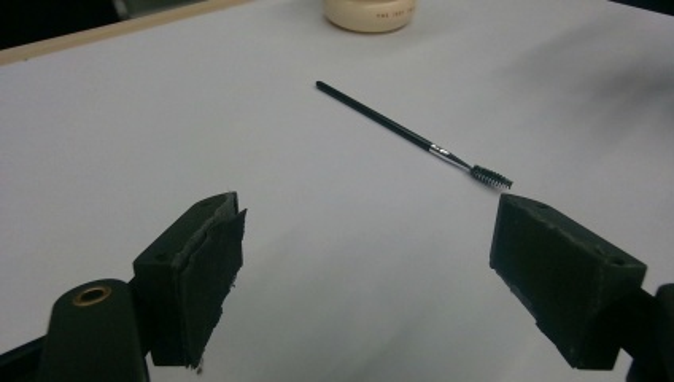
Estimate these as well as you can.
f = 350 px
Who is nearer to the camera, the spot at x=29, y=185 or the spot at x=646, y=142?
the spot at x=29, y=185
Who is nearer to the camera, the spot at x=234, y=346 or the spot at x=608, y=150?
the spot at x=234, y=346
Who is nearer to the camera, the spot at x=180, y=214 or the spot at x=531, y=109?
the spot at x=180, y=214
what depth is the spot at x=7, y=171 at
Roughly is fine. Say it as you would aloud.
two hundred eighteen millimetres
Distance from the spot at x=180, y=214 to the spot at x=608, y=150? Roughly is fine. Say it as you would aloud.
two hundred ninety-four millimetres
